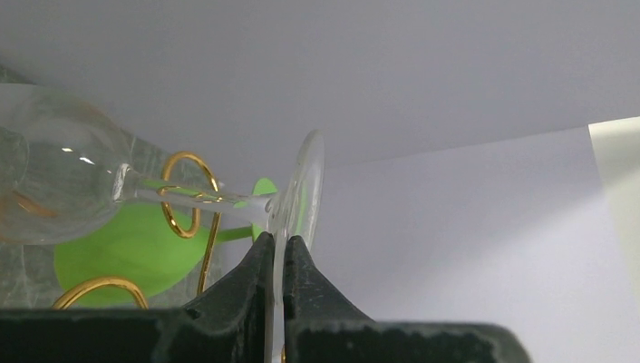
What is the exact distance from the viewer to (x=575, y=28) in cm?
53.6

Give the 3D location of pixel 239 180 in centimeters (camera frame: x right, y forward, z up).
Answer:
(-21.1, 101.7, 0.3)

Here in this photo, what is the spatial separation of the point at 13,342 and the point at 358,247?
921 millimetres

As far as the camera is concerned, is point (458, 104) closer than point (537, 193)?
Yes

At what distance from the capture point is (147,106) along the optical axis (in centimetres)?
60.2

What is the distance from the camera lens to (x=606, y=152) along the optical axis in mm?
925

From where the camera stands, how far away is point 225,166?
90.4cm

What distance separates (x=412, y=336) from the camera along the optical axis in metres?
0.033

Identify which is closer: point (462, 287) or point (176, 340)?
point (176, 340)

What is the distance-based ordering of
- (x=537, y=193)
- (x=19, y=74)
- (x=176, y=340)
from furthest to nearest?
(x=537, y=193), (x=19, y=74), (x=176, y=340)

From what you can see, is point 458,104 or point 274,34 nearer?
point 274,34

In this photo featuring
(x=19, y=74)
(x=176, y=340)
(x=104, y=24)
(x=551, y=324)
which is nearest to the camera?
(x=176, y=340)

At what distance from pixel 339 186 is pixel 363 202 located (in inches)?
2.84

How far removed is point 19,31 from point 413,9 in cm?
44.1

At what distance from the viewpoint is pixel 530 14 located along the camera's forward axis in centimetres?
49.6

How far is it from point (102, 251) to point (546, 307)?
0.868m

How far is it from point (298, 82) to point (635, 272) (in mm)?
845

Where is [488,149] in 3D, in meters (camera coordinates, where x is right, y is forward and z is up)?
(0.387, 0.921, 0.074)

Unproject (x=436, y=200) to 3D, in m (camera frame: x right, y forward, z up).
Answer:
(0.269, 0.921, -0.044)

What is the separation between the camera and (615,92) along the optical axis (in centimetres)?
74.4

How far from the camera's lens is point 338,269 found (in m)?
0.931

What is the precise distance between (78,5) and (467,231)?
2.686ft

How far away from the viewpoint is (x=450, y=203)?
0.912 metres
